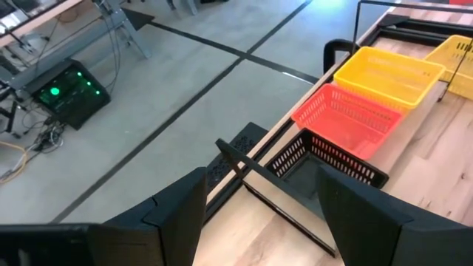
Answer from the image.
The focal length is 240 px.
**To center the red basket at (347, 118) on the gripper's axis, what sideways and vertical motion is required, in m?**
0.210 m right, 0.078 m down

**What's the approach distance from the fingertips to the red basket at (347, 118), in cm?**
37.3 cm

